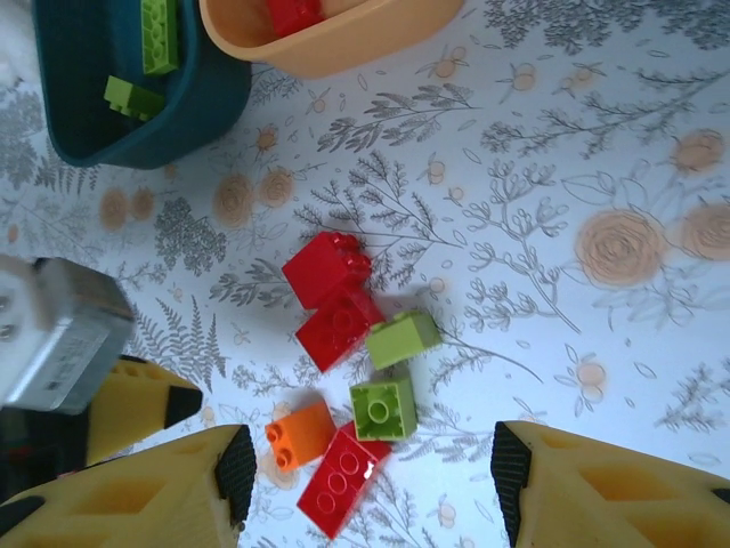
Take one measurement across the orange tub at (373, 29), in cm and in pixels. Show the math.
Real span ≈ 12.5 cm
Edge pixels: (211, 39), (423, 39)
Span in pixels = 423 − 211 = 212 px
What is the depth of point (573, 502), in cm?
6.2
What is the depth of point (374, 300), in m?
0.283
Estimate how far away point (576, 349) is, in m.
0.230
